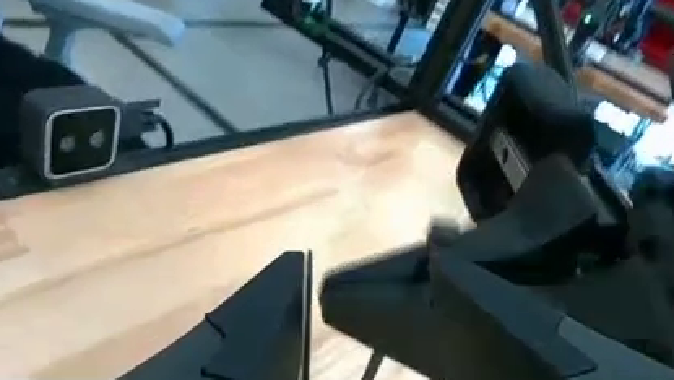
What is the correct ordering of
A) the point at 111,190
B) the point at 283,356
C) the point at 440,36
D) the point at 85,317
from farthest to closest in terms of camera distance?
the point at 440,36 > the point at 111,190 > the point at 85,317 > the point at 283,356

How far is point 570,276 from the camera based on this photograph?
15.4cm

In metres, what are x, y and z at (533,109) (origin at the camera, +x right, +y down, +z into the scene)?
(0.074, -0.030, 0.197)

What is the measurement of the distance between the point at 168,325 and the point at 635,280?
0.209 m

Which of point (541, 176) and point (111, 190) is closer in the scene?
point (541, 176)

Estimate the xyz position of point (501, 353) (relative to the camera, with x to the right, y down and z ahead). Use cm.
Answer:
(2.3, 2.3, 7.4)

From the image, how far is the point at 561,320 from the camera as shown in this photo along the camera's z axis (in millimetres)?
74

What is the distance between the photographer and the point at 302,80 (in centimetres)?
254.5

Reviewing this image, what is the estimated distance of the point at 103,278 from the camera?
269 mm

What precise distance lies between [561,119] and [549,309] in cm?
13.2

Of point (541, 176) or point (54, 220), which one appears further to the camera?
point (54, 220)

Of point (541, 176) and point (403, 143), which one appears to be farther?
point (403, 143)

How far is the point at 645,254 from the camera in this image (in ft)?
0.462

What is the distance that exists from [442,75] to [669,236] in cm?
49.6

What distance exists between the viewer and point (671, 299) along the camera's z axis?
13.0 cm

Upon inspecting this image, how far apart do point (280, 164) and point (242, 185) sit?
5.0 centimetres

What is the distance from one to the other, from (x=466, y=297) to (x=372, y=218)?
326 millimetres

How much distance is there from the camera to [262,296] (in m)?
0.081

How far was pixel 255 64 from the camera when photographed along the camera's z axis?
2494mm

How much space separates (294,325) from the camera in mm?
84

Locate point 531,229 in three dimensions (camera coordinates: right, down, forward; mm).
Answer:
(58, 12, 155)

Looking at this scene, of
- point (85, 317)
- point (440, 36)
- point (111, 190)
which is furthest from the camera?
point (440, 36)

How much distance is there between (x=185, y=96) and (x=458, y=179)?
192.1cm
